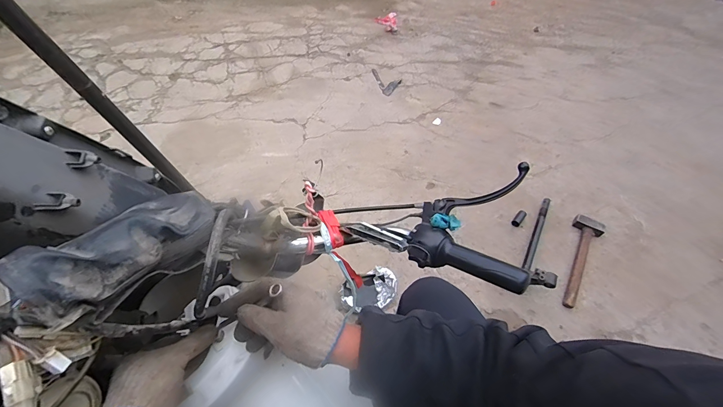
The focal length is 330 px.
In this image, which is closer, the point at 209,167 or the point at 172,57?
the point at 209,167

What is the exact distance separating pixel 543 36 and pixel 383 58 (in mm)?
1001

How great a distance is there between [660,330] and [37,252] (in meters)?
1.415

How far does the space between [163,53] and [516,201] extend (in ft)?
6.105

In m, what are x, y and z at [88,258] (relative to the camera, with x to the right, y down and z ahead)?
(-0.222, 0.045, 0.272)

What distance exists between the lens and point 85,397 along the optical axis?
1.085 ft

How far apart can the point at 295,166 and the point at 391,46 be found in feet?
3.255

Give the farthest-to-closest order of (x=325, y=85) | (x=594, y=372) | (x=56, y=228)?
1. (x=325, y=85)
2. (x=56, y=228)
3. (x=594, y=372)

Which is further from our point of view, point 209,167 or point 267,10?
point 267,10

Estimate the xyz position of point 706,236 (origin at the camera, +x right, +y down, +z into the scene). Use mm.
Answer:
(1235, 118, 1196)

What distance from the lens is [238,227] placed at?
420 millimetres

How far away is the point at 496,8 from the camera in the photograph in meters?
2.178

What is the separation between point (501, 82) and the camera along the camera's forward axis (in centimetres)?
162.2

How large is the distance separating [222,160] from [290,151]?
26.8 centimetres

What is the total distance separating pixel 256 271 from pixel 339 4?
212.8 centimetres

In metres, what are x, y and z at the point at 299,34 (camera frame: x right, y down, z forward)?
(-0.352, -0.961, 1.901)

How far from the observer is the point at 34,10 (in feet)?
6.482

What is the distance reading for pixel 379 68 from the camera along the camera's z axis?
67.14 inches

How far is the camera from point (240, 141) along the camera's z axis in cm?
138.9

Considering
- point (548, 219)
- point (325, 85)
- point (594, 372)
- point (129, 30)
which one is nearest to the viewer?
point (594, 372)

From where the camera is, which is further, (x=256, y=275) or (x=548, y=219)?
(x=548, y=219)

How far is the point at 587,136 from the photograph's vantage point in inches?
55.72

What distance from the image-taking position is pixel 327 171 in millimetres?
1296
